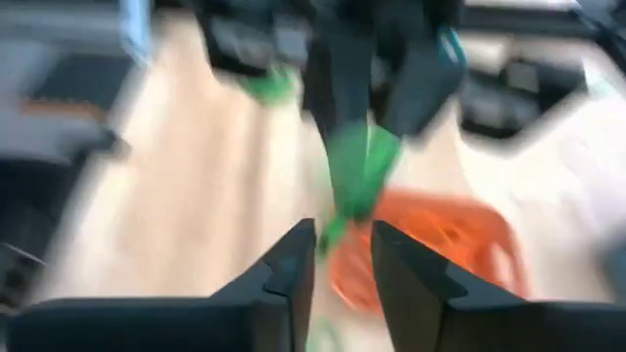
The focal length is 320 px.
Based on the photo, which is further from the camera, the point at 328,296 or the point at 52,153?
the point at 52,153

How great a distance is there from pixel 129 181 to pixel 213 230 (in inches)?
4.38

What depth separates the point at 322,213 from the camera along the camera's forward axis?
33.1 cm

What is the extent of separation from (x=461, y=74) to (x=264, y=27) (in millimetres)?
96

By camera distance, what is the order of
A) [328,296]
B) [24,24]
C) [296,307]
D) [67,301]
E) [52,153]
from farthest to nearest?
[24,24]
[52,153]
[328,296]
[296,307]
[67,301]

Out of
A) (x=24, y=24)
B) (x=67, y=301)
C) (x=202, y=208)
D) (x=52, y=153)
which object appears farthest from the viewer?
(x=24, y=24)

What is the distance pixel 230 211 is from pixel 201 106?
0.513 feet

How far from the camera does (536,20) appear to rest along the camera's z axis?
53.1cm

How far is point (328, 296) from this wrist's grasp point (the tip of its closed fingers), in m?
0.20

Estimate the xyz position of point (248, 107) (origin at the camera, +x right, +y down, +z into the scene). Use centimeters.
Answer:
(-8.4, -9.0, 40.5)

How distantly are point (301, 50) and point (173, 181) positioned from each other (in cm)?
24.2

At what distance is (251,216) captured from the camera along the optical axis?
1.064ft

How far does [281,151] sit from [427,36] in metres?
0.24

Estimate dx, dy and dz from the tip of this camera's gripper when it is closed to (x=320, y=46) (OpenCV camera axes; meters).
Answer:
(-0.008, -0.075, 0.027)

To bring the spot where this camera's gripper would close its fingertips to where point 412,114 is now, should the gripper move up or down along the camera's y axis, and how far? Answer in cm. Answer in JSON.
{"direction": "up", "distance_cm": 4.6}

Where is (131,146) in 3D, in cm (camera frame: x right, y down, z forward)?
(-21.0, -3.6, 36.1)

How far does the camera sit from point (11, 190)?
1.050 ft

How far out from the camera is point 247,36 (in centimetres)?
15.8

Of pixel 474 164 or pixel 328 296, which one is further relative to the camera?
pixel 474 164

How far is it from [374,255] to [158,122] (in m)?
0.36

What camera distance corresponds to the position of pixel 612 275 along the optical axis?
303 mm

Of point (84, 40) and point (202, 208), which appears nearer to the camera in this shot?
point (202, 208)

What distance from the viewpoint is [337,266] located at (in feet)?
0.96

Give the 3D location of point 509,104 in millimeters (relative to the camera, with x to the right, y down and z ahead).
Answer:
(99, -38, 161)

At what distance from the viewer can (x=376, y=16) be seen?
14.7 cm

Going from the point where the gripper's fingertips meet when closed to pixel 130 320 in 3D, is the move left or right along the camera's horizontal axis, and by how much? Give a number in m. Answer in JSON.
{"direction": "left", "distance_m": 0.031}

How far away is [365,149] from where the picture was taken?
0.13 metres
